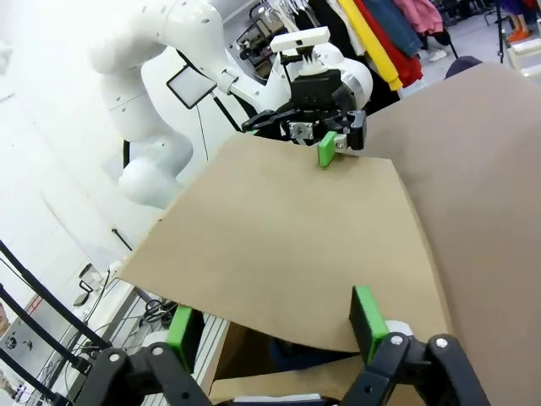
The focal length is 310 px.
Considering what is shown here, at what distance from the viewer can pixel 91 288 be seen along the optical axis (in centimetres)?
109.5

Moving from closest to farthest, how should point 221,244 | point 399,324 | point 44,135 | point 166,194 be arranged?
point 399,324
point 221,244
point 166,194
point 44,135

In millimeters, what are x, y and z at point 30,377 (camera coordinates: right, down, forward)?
(-669, 471, 566)

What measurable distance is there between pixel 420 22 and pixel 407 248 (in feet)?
5.653

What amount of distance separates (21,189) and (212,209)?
1.972 meters

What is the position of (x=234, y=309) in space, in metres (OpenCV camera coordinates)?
(-0.019, 0.054, 0.159)

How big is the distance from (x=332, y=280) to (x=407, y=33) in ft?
5.302

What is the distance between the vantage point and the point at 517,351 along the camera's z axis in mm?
155

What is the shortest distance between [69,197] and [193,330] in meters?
2.181

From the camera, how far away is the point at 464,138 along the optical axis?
40.2cm

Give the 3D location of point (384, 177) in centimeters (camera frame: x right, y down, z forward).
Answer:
(11.4, -3.2, 29.1)

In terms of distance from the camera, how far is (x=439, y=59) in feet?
10.810

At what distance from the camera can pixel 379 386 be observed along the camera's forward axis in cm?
7.6

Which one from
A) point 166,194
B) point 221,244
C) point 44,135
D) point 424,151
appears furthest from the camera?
point 44,135

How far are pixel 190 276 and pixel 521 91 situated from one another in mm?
578

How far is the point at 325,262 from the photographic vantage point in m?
0.193

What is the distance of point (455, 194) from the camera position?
335 mm

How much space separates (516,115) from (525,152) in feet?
0.349

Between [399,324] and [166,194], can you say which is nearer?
[399,324]

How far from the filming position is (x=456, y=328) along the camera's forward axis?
0.211 metres

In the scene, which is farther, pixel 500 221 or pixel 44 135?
pixel 44 135

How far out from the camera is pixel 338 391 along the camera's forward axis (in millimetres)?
159

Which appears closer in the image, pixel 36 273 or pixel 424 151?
pixel 424 151
